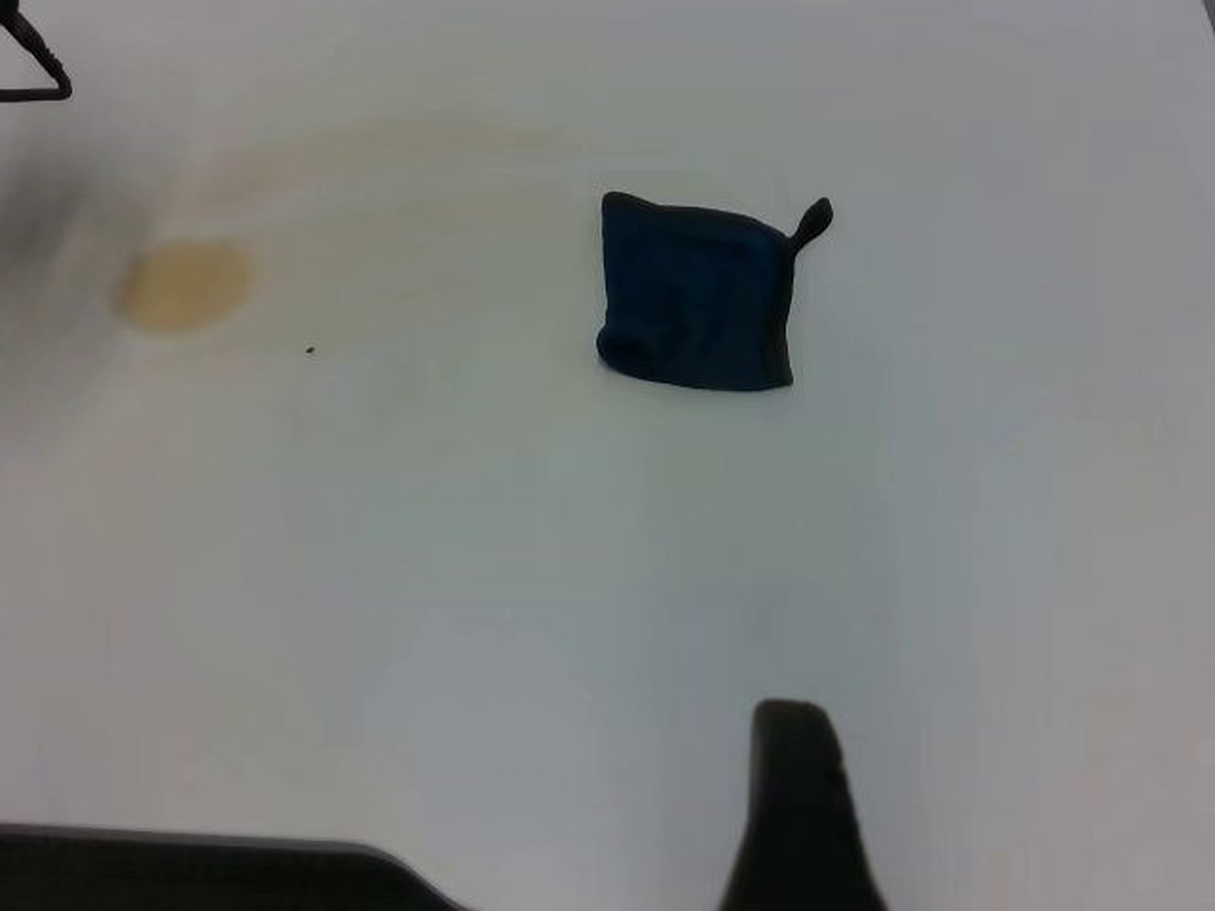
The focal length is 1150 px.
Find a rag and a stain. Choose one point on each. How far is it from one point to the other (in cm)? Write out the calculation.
Rag: at (695, 293), depth ≈ 60.3 cm
Stain: at (186, 287), depth ≈ 61.6 cm
Difference across the image ≈ 26.9 cm
Depth difference = 61.6 - 60.3 = 1.3 cm
Total distance = √(difference across the image² + depth difference²) = √(26.9² + 1.3²) = 26.9 cm
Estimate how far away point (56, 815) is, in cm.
46.7
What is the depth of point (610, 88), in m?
0.698
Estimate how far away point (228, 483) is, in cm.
55.0
